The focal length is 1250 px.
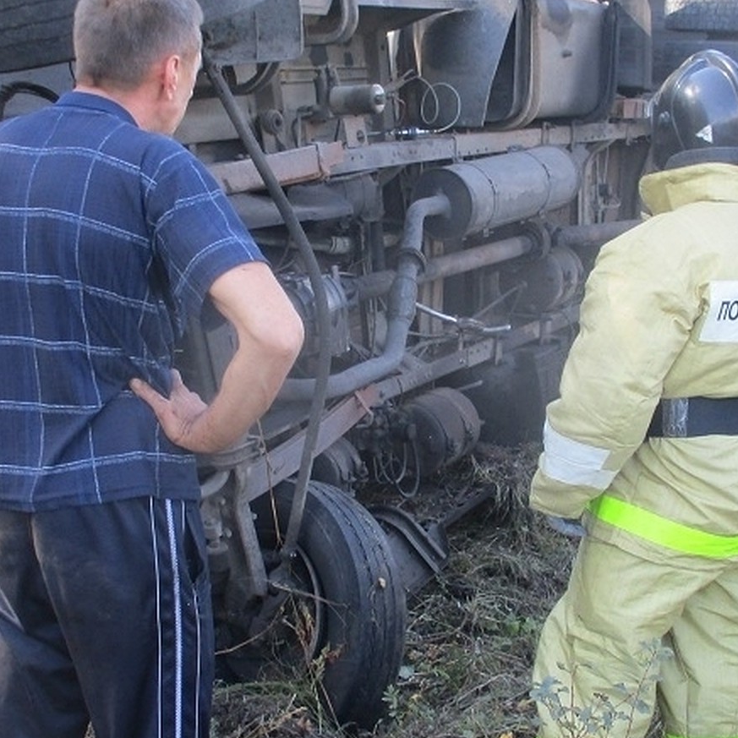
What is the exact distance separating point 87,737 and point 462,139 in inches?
114

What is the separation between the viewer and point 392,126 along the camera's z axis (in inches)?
203

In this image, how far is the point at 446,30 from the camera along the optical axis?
17.3ft

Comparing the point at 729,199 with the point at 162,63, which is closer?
the point at 162,63

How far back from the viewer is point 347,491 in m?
4.56

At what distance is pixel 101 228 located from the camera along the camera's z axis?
2.13m

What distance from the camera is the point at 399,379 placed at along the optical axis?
4.88m

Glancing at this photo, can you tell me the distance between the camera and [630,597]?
9.15ft

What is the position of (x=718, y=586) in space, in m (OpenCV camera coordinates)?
(0.83, 0.52, 2.93)

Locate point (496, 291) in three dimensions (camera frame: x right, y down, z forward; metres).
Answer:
(0.62, -0.38, 6.01)

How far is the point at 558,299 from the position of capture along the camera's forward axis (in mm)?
6014

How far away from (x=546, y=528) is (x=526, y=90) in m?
1.92

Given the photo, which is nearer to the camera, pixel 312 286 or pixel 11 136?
pixel 11 136

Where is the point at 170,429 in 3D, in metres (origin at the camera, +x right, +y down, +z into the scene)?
(-0.36, 0.11, 2.27)

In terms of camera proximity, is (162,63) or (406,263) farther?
(406,263)

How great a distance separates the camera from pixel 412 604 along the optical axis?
4.58 metres

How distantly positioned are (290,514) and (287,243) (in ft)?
2.91

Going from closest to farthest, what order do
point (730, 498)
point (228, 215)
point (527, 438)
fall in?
point (228, 215) < point (730, 498) < point (527, 438)

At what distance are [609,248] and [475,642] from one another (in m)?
1.88

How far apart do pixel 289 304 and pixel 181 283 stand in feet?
0.63

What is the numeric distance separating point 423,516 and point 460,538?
0.21 m

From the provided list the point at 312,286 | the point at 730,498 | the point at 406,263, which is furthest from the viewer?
the point at 406,263

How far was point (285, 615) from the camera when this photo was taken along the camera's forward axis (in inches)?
146
